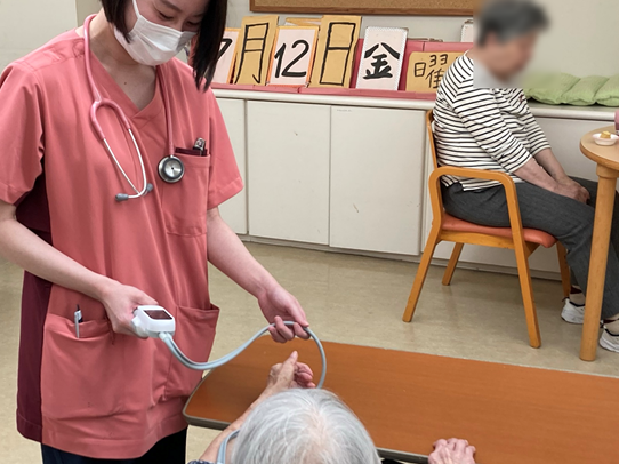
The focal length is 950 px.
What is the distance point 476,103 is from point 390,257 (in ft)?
6.55

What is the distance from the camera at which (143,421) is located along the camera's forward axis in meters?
1.58

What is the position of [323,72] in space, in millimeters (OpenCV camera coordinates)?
(61, -727, 4425)

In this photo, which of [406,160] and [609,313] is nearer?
[609,313]

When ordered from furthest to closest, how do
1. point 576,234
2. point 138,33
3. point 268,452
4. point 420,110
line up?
point 420,110, point 576,234, point 138,33, point 268,452

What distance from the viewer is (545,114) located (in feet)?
12.2

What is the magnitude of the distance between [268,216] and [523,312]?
1.29 metres

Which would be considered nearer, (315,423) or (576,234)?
(315,423)

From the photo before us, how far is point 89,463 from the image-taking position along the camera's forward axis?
5.26ft

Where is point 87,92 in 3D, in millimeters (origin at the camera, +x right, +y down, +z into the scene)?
(-346, -218, 1472)

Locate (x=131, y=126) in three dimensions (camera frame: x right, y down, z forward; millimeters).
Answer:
(-284, -169, 1514)

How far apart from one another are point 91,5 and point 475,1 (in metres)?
4.50

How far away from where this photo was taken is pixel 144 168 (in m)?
1.52

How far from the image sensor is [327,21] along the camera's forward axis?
4538 millimetres

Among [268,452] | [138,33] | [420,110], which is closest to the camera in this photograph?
[268,452]

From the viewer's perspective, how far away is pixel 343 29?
449cm

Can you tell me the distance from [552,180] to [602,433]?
6.75 feet

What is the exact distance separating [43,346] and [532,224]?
7.51 ft

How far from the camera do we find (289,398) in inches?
46.5

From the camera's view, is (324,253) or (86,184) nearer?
(86,184)

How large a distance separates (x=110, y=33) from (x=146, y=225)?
312 mm

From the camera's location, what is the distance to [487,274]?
424cm

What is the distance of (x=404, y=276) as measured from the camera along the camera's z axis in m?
4.21
